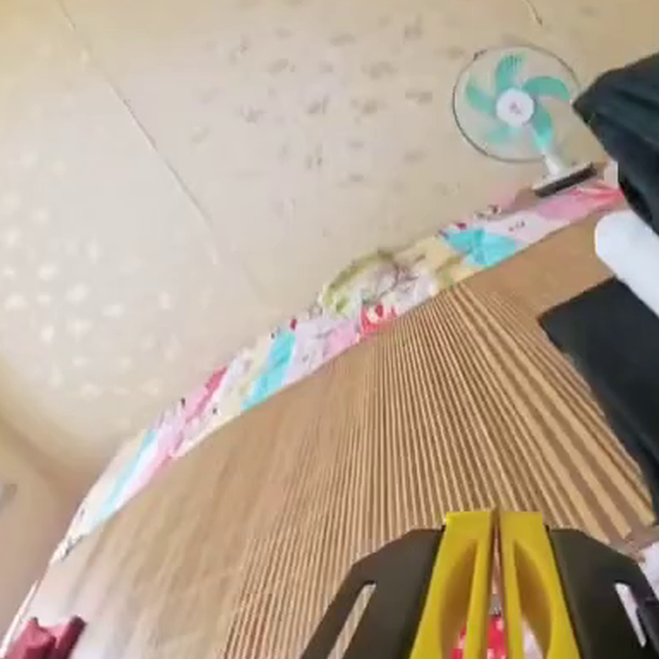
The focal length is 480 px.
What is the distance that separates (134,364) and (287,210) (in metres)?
0.884

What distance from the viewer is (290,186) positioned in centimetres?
185.3

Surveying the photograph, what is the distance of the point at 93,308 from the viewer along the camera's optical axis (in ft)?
6.665

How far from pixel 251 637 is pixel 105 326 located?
189.4 centimetres

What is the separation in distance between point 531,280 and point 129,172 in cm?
164.3

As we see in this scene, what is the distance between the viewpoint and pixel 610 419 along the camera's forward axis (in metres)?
0.300

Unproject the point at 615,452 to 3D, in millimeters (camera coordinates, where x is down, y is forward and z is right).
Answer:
(82, 315, 216)

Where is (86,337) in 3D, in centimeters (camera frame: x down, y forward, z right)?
(-4.0, 206.6, -104.2)

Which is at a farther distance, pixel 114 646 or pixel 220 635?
pixel 114 646

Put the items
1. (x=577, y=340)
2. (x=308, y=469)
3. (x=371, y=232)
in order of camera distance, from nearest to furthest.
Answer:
(x=577, y=340), (x=308, y=469), (x=371, y=232)

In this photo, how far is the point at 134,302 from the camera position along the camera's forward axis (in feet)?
6.617

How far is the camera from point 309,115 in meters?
1.786

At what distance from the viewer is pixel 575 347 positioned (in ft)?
1.310

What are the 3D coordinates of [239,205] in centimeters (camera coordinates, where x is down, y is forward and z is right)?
(-47.1, 188.6, -34.4)

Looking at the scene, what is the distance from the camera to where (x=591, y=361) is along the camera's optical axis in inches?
14.36

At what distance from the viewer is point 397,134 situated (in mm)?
1773

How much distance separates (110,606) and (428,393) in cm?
64.2

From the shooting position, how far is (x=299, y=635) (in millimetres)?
350

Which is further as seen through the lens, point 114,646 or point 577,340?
point 114,646

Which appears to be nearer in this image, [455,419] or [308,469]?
[455,419]

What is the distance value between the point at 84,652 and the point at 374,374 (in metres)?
0.675

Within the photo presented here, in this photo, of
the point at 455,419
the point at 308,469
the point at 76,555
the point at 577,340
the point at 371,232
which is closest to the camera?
the point at 577,340

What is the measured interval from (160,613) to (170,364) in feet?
5.181
